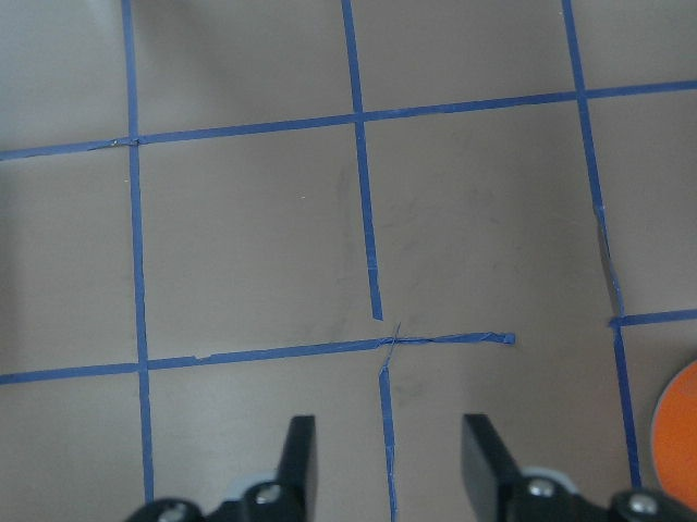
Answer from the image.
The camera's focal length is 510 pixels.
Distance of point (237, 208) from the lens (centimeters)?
Maybe 53.1 centimeters.
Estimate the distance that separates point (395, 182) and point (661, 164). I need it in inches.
I'd say 10.8 inches.
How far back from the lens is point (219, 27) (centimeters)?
Roughly 55.3 centimeters.
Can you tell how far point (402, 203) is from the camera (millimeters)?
Point (402, 203) sits about 526 millimeters away.
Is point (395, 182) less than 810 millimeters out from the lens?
Yes.
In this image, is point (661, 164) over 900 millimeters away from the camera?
No.
